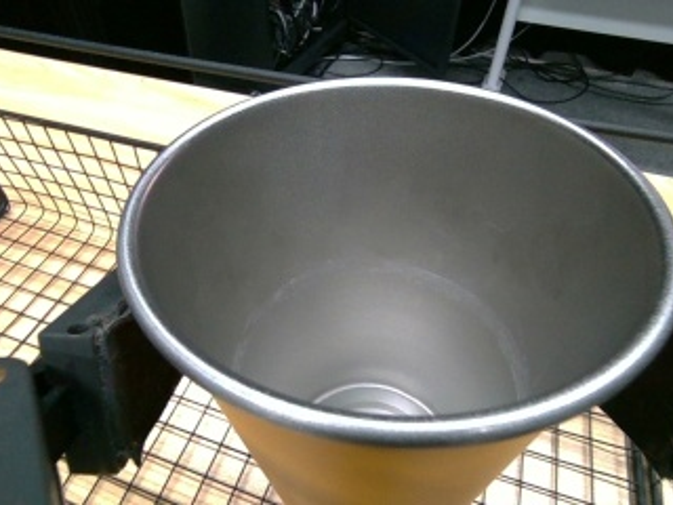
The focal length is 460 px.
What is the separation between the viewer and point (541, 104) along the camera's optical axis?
153.7cm

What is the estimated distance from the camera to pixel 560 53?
5.855 feet

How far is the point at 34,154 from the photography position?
0.325m

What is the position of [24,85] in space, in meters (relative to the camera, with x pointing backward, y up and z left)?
(-0.393, 0.145, 0.271)

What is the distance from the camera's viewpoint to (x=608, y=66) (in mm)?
1732

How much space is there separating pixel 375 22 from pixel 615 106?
88.0 centimetres

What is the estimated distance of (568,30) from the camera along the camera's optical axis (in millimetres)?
1733

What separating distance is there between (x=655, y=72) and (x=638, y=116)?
0.350m

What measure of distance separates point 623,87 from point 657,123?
0.749ft

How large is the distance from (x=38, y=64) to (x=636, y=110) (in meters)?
1.709

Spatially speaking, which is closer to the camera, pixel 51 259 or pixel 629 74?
pixel 51 259

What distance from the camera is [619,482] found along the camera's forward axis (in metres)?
0.177

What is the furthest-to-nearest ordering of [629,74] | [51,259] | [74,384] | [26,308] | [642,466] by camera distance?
[629,74] > [51,259] > [26,308] > [642,466] > [74,384]

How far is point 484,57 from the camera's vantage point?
68.49 inches

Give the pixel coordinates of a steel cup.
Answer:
[396,293]

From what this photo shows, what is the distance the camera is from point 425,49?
1466 mm

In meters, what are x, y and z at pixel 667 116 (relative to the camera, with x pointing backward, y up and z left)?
(-1.488, 0.445, -1.086)

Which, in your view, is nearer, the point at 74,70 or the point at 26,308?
the point at 26,308
